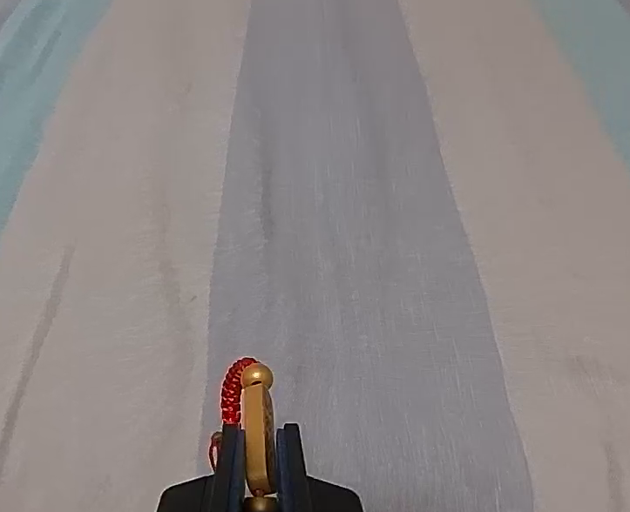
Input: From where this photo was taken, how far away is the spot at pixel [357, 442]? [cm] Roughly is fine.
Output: Around 22 cm.
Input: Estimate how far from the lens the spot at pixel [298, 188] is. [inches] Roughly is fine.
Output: Its depth is about 13 in.
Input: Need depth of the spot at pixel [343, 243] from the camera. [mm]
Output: Maybe 295 mm.
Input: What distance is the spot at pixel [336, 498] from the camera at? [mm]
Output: 94 mm or so.
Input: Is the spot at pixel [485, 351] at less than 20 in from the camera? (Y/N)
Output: Y
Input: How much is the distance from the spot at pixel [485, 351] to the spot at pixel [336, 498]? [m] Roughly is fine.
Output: I'd say 0.18 m.
